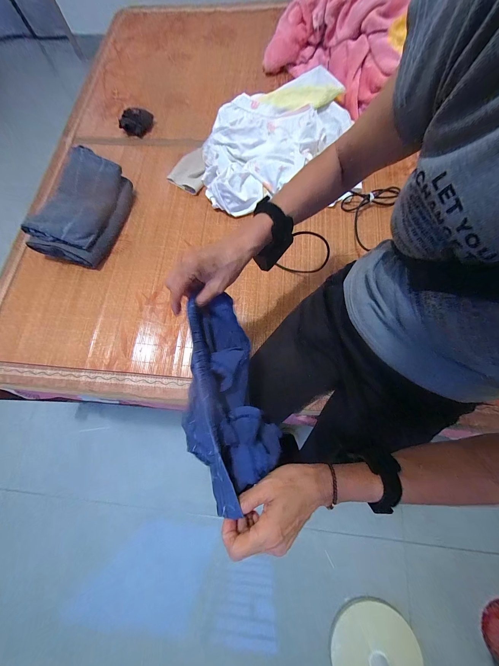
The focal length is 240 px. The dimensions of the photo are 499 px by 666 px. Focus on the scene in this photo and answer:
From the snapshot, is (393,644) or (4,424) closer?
(393,644)

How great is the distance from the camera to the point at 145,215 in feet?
2.162

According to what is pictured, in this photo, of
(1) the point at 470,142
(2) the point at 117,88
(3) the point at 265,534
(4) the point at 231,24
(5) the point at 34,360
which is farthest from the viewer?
(4) the point at 231,24

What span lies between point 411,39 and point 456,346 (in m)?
0.271

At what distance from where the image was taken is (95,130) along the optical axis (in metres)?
0.748

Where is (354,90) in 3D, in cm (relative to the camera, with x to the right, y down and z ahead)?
(29.8, -68.5, 67.8)

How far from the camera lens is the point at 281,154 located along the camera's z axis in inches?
23.89

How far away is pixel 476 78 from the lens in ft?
0.499

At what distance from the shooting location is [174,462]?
1.106m

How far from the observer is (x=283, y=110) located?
63.4 centimetres

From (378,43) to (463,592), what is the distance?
1.920 metres

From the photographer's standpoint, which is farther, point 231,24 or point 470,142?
point 231,24

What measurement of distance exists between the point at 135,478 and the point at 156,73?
1.590m

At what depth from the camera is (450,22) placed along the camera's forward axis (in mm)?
164

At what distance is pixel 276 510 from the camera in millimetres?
237

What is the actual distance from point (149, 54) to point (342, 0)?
664mm

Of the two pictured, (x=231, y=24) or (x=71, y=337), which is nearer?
(x=71, y=337)

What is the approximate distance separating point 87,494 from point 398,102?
1472 mm

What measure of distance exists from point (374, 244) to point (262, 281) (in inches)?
11.71

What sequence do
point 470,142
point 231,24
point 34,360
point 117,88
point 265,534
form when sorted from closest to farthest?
point 470,142, point 265,534, point 34,360, point 117,88, point 231,24

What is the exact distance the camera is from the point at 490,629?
2.441 ft

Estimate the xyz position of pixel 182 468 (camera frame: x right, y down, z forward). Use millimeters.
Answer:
(-306, 622, 1100)

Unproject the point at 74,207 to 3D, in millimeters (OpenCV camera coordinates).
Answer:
(-411, -293, 563)
